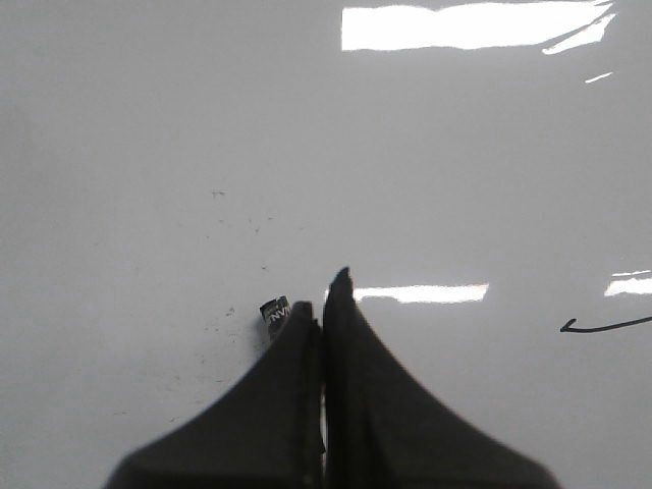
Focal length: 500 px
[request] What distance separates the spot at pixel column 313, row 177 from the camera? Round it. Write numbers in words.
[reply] Forty-one centimetres
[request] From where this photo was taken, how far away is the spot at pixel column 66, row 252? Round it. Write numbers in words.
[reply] Thirty-eight centimetres
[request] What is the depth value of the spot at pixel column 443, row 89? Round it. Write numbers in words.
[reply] Forty-three centimetres
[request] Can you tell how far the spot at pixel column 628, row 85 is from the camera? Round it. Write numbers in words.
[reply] Forty-five centimetres
